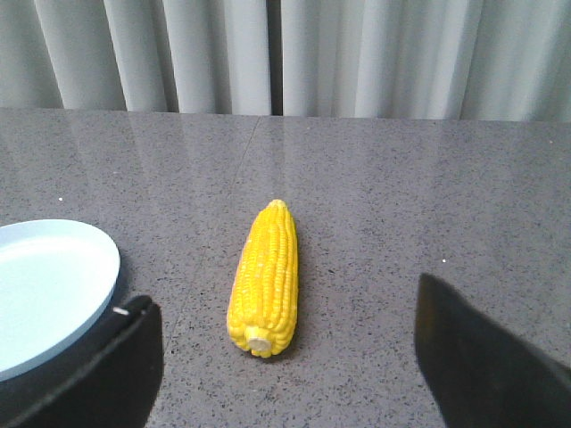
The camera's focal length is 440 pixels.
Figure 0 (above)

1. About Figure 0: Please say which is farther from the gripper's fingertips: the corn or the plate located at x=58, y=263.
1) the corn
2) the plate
2)
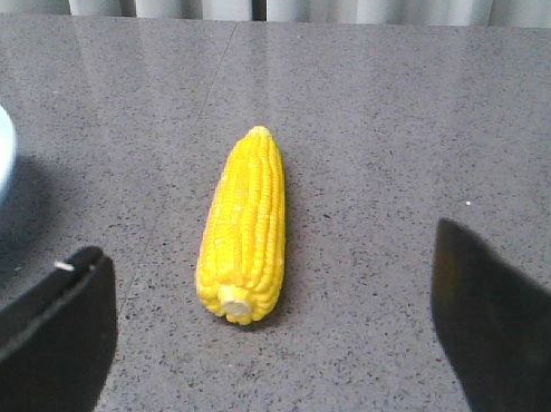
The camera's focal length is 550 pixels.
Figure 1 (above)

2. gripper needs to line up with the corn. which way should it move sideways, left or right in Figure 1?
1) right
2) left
2)
